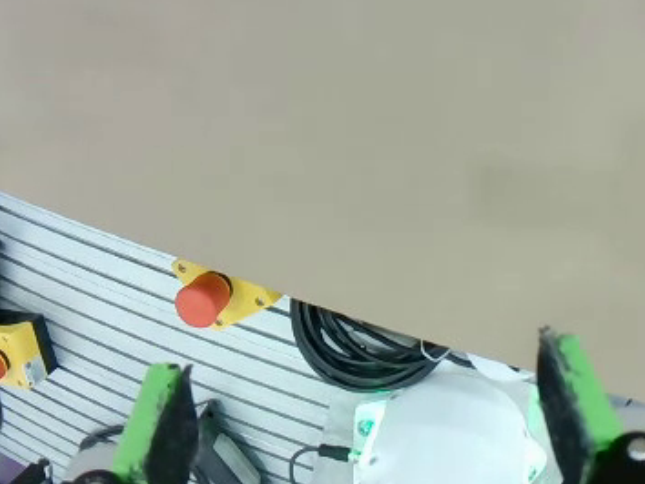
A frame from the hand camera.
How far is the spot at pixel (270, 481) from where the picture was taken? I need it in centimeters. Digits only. 70
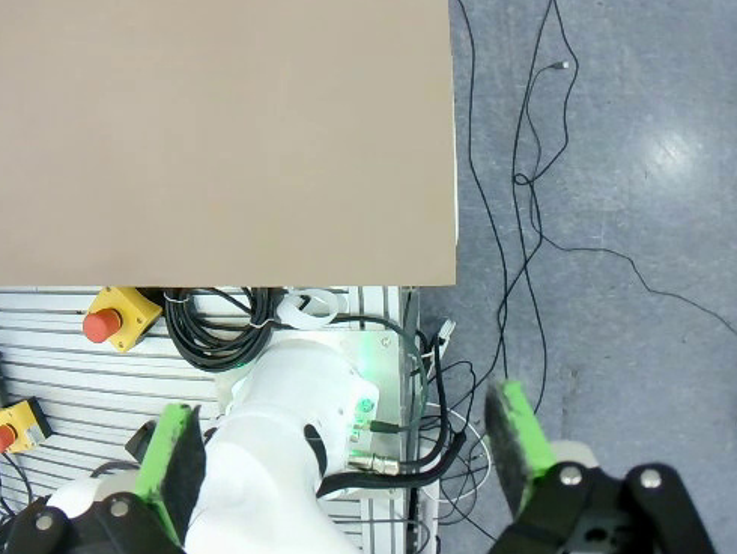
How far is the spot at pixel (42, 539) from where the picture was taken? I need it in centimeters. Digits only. 8
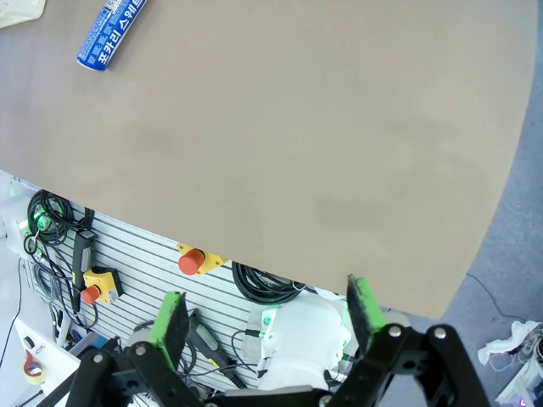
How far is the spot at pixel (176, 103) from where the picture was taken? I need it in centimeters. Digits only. 38
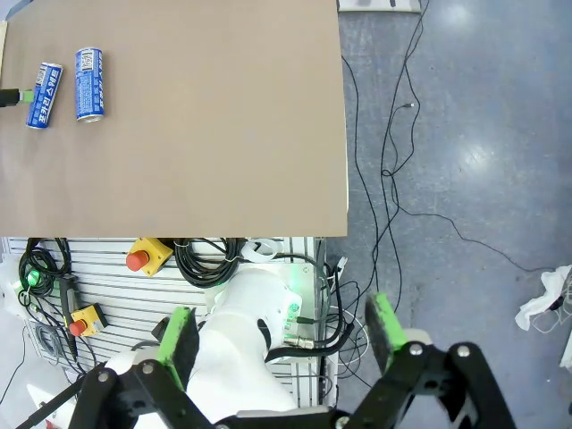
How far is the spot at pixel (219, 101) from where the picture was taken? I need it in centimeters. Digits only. 47
